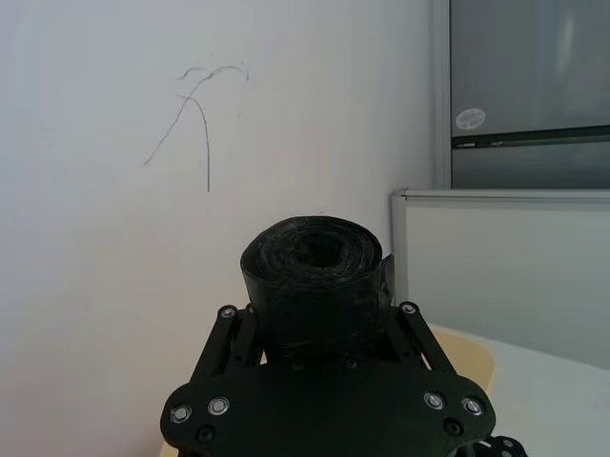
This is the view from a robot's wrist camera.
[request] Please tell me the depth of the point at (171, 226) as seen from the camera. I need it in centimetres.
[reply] 40.0
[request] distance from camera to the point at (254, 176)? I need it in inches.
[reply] 19.3
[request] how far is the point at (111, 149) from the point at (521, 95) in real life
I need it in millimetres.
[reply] 968
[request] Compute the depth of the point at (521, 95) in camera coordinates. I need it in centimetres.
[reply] 93.0
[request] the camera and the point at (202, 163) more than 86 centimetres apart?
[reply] no
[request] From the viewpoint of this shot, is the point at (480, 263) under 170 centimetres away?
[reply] yes
